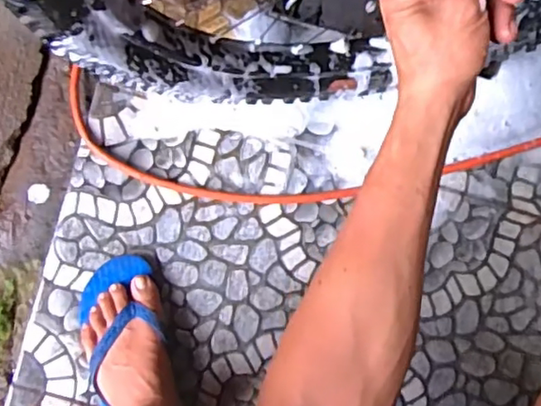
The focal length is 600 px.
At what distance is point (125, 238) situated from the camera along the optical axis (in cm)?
73.5

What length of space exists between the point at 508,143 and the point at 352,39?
0.833 feet

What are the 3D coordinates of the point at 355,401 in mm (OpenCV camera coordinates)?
(52, 125, 370)

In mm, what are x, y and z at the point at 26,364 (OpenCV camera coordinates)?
(-307, 204, 711)

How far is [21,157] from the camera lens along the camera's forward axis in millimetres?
757

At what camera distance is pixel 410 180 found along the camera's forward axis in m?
0.414

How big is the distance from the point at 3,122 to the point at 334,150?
0.424m

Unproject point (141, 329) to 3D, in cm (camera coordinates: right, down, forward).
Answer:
(-15.4, 15.0, 68.2)

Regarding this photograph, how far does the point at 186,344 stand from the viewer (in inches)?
29.06

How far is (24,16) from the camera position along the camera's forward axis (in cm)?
43.4

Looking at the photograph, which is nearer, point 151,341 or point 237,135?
point 151,341

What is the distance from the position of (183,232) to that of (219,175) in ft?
0.278

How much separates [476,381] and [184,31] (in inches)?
22.00

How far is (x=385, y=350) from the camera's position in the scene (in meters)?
0.384

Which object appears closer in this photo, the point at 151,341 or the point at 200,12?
the point at 151,341

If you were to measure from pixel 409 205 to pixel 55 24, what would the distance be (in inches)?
11.51

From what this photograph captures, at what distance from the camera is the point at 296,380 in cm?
37.2

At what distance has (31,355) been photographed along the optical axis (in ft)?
2.338

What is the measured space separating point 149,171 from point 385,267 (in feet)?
1.385

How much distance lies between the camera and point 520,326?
77.8 centimetres
